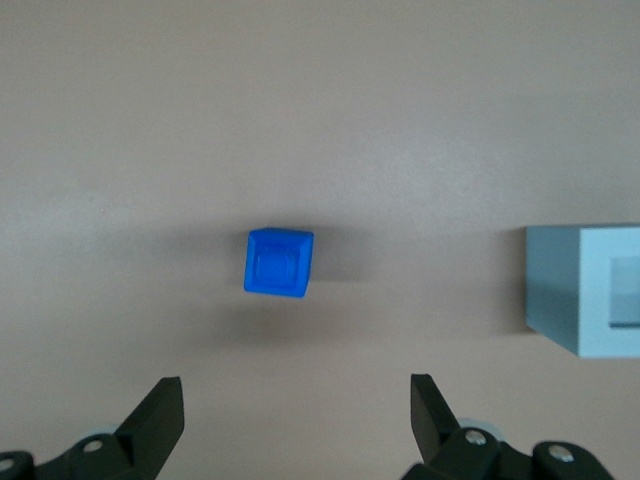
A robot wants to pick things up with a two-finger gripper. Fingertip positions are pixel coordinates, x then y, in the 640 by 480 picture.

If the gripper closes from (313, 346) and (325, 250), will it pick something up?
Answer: No

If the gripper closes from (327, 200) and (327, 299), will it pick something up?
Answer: No

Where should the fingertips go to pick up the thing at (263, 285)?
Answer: [[241, 255], [325, 266]]

